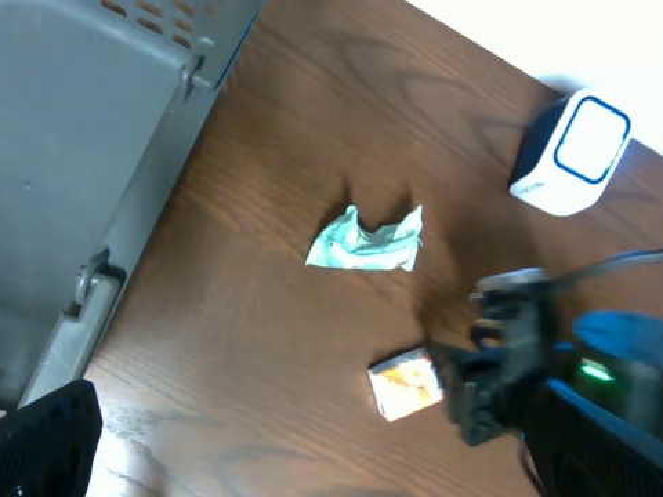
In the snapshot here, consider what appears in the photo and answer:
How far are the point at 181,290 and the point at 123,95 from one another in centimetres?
21.4

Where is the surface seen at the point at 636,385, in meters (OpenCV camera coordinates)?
(0.169, 0.076, 0.255)

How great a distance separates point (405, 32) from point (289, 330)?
39.8 centimetres

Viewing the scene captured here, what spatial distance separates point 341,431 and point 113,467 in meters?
0.229

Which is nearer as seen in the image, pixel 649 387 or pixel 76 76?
pixel 649 387

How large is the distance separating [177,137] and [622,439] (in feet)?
0.945

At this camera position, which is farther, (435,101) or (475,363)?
(435,101)

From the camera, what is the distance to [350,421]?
0.484 meters

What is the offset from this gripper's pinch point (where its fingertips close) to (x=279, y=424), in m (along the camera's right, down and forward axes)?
(-0.048, 0.149, 0.369)

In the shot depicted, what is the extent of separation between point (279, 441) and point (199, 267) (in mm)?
199

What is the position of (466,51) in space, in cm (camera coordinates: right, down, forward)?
(17.5, -25.7, 59.2)

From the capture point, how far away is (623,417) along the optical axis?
261 mm

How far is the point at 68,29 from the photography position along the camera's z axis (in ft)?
1.485

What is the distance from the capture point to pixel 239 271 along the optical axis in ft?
1.552

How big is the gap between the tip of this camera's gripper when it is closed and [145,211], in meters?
0.231

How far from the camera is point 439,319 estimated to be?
1.737 ft

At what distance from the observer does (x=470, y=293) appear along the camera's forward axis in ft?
1.788

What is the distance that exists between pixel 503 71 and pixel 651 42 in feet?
0.517

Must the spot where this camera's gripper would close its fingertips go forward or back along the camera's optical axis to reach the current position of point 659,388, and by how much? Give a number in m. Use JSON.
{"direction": "forward", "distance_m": 0.154}

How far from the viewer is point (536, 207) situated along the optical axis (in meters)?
0.588

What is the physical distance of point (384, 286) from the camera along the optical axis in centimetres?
51.6

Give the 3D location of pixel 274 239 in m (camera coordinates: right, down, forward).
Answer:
(-0.063, -0.010, 0.488)

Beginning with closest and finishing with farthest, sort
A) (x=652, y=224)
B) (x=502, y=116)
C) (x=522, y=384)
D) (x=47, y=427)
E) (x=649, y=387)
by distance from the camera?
1. (x=47, y=427)
2. (x=649, y=387)
3. (x=522, y=384)
4. (x=502, y=116)
5. (x=652, y=224)

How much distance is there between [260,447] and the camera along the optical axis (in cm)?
45.5

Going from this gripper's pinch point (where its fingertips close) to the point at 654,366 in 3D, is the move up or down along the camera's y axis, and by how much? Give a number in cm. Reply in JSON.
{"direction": "down", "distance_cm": 3.1}

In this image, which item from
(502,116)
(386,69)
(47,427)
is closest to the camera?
(47,427)

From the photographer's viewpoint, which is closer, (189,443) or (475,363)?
(475,363)
